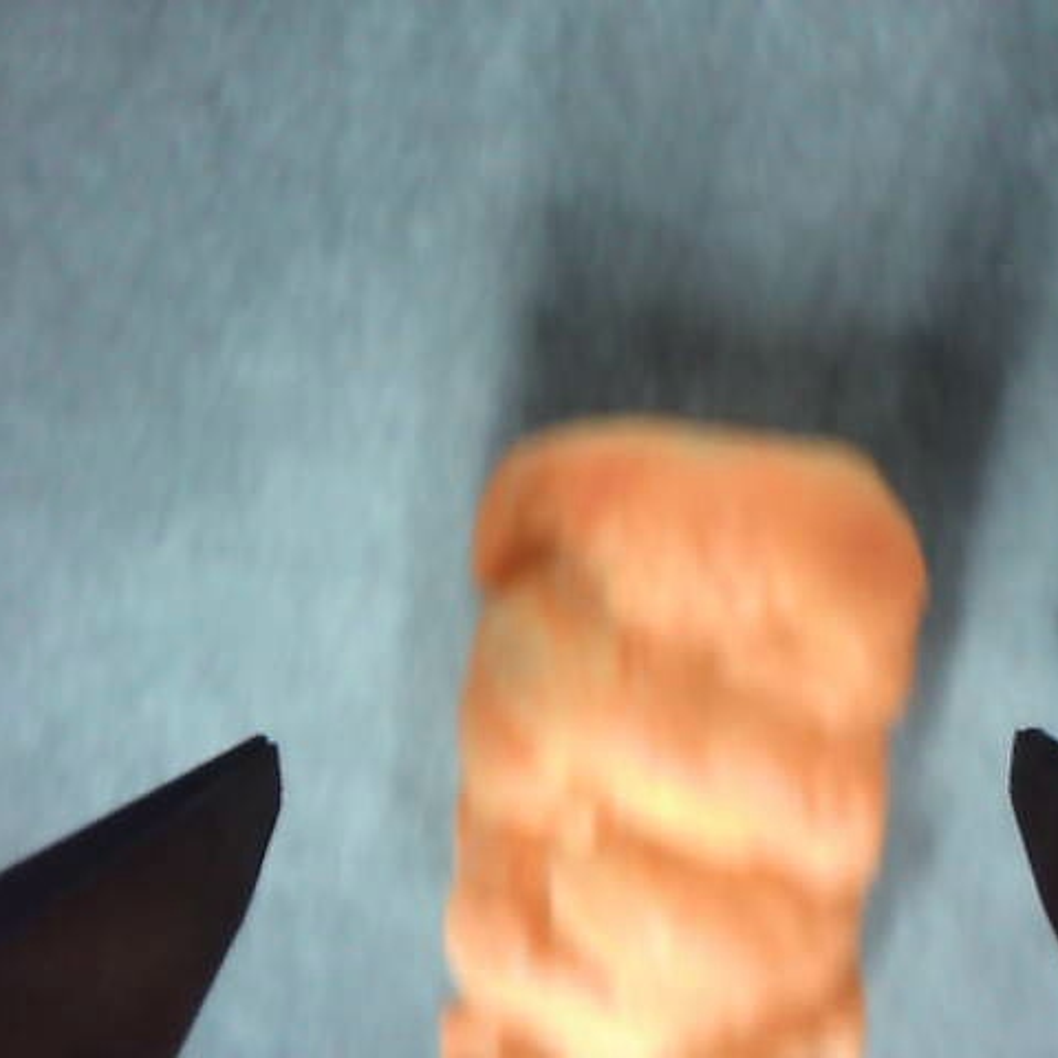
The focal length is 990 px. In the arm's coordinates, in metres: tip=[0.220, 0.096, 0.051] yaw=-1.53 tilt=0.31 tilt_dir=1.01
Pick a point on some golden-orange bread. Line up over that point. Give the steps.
Golden-orange bread: pixel (761, 549)
Where the gripper would land: (651, 764)
Gap right in the picture ≈ 0.013 m
Gap up in the picture ≈ 0.029 m
Picture right, in the arm's axes = (cos(yaw), sin(yaw)) = (cos(-1.53), sin(-1.53)) = (0.041, -0.999)
Picture up, in the arm's axes = (-sin(yaw), cos(yaw)) = (0.999, 0.041)
Move = gap right · picture right + gap up · picture up = 0.013 · (0.041, -0.999) + 0.029 · (0.999, 0.041) = (0.030, -0.012) m
New position = tip + move = (0.220, 0.096) + (0.030, -0.012) = (0.250, 0.084) m
Length of the move = √(0.030² + (-0.012)²) = 0.032 m
Lined up before moving (within 0.02 m)? 0.032 ≥ 0.02, so no
